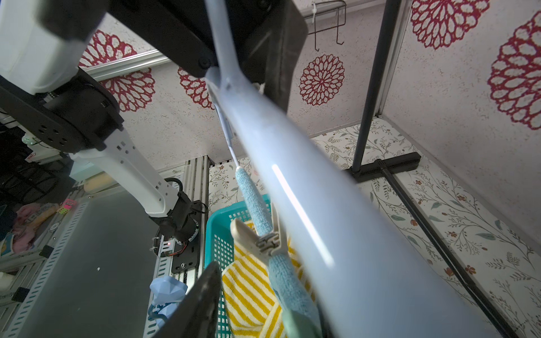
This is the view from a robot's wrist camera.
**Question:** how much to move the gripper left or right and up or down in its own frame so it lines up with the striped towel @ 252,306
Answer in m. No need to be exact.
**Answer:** Left: 0.03 m / down: 0.30 m.

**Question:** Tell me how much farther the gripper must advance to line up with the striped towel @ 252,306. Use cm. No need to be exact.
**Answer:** 15 cm.

